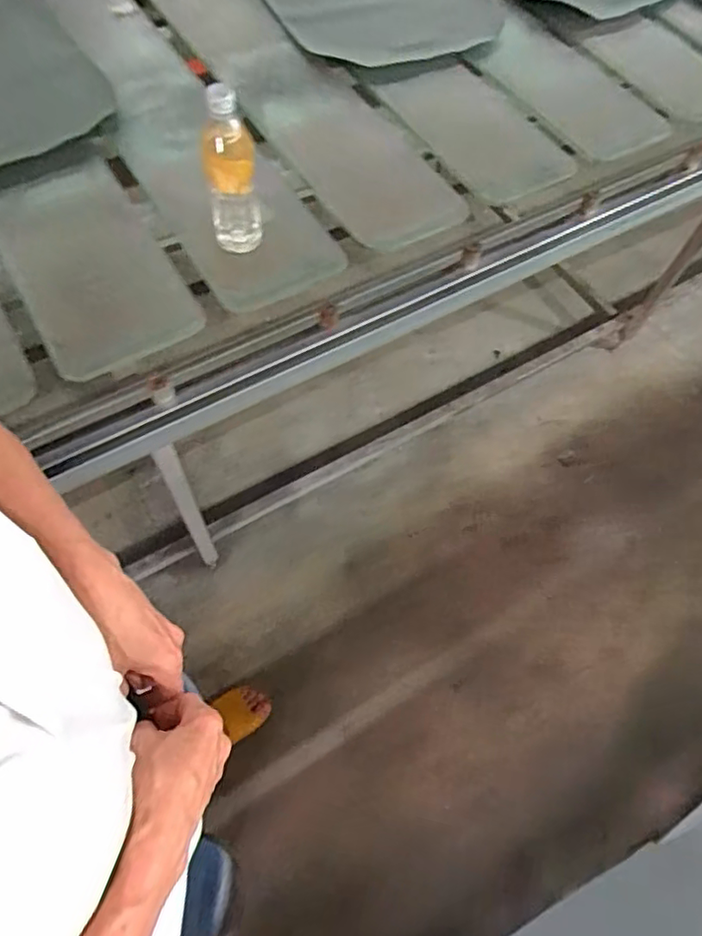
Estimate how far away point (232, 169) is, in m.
0.732
